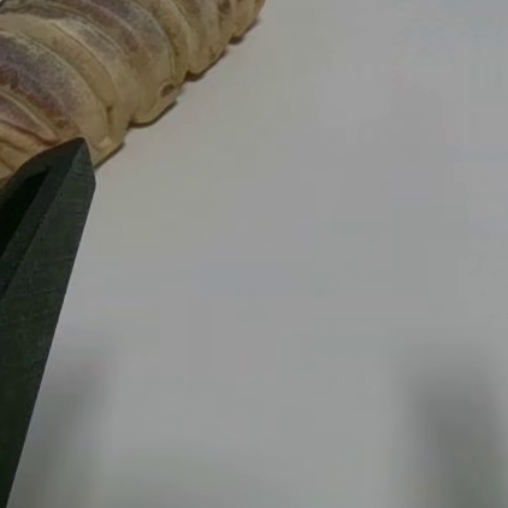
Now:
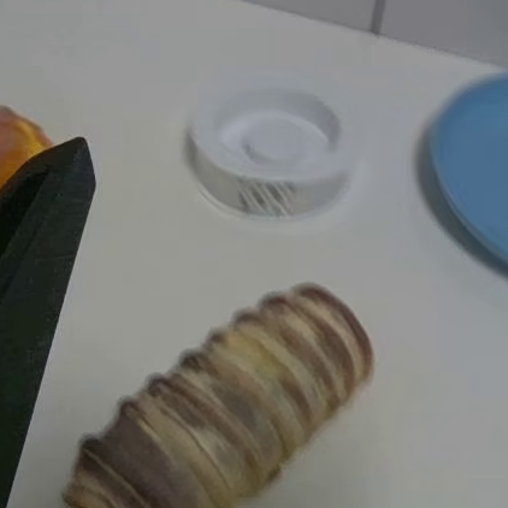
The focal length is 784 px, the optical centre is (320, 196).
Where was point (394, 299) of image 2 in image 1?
out of view
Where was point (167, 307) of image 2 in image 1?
out of view
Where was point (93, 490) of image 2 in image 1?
out of view
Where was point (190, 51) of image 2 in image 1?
out of view
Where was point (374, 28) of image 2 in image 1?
out of view
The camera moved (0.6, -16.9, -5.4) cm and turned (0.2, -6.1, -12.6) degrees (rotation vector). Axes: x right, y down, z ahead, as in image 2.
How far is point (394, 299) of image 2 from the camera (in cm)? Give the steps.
Match in image 1: out of view, so can't triangulate
Estimated depth ≈ 43.5 cm
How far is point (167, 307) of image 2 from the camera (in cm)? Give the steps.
Match in image 1: out of view, so can't triangulate
Estimated depth ≈ 41.3 cm
